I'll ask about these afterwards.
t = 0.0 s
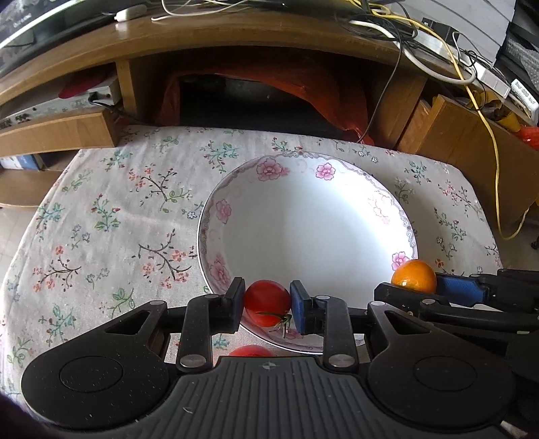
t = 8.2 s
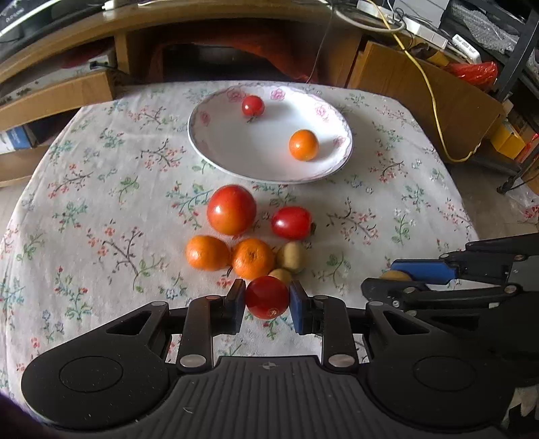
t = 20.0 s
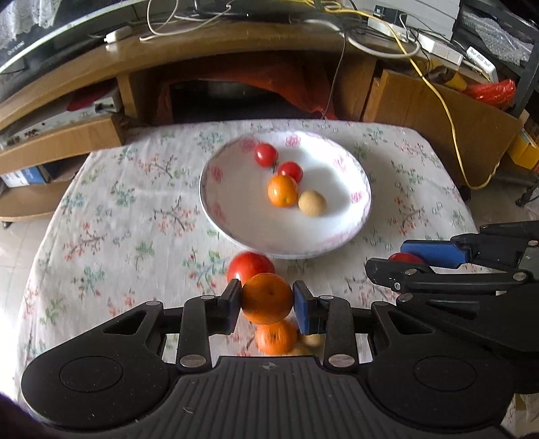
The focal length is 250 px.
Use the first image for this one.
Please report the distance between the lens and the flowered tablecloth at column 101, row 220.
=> Approx. 21.7 cm
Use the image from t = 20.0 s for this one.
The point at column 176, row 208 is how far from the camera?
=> Approx. 27.8 cm
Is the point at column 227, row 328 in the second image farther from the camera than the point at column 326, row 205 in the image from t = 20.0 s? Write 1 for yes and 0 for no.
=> 0
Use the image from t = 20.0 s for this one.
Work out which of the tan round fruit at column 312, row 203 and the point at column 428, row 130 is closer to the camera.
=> The tan round fruit at column 312, row 203
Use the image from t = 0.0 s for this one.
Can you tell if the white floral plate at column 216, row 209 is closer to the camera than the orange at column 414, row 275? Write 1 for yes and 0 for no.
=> 0
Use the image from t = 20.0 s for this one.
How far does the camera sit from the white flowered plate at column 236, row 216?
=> Approx. 26.0 cm
